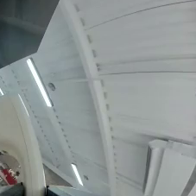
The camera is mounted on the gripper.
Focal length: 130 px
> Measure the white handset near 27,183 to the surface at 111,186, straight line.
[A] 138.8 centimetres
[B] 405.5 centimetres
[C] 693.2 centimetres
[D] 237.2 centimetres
B
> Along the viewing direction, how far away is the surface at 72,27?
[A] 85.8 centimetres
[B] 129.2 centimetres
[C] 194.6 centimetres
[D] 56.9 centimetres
C
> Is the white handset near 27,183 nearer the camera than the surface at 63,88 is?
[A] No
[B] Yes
B
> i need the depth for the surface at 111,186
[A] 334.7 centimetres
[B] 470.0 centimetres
A
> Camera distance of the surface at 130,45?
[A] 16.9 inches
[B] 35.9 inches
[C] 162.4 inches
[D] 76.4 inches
D
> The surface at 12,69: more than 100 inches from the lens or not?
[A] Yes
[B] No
A
